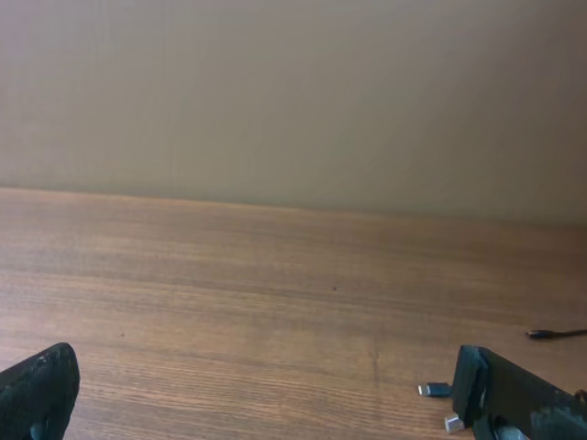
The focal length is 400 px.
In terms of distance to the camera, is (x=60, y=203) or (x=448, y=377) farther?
(x=60, y=203)

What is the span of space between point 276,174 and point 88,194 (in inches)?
12.24

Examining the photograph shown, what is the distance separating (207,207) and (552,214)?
0.538 m

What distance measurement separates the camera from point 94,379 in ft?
1.010

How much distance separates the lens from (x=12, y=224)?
1.740 ft

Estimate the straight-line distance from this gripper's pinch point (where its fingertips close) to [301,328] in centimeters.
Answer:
29.4

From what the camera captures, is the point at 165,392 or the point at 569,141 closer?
the point at 165,392

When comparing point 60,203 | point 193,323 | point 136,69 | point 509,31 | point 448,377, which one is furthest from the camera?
point 60,203

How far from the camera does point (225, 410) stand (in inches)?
11.56

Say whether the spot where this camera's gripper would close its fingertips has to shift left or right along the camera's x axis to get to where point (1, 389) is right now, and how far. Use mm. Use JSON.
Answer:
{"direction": "left", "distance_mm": 46}

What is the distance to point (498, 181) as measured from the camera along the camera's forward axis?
0.615m

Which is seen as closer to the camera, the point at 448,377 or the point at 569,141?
the point at 448,377

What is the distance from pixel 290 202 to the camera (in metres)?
0.646

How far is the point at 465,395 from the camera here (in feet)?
0.315

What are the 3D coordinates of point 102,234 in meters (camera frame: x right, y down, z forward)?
(-0.258, 0.019, 0.521)

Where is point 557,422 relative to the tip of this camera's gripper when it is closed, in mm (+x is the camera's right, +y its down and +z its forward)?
(49, -1, -28)

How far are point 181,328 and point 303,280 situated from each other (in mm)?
148

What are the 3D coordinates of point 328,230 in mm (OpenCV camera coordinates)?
(49, 15, 567)

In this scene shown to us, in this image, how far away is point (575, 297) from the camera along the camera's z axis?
455mm

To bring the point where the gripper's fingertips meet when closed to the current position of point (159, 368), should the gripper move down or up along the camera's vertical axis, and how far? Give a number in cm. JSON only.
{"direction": "down", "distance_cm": 8.9}

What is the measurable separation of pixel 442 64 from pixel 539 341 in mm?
363

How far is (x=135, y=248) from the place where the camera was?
1.608 ft

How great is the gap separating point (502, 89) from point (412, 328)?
369 mm

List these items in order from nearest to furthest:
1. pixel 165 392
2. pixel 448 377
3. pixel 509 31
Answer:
pixel 165 392 < pixel 448 377 < pixel 509 31

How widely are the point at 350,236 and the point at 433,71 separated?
25.2 cm

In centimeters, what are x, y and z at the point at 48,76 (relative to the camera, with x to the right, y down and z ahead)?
(-36.6, -21.5, 56.8)

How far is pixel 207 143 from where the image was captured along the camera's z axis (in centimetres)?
60.6
